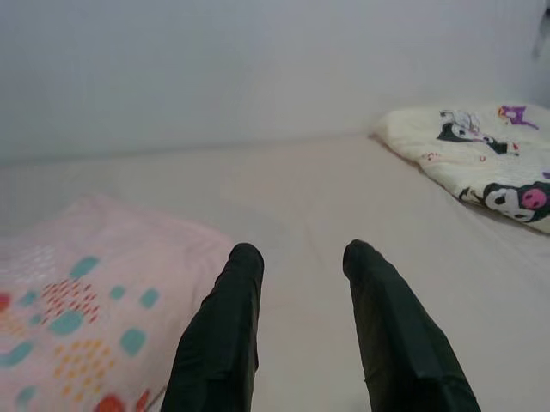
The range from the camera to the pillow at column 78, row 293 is 38 cm.
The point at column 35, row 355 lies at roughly 33 cm from the camera.
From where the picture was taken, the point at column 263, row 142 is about 100 cm away.
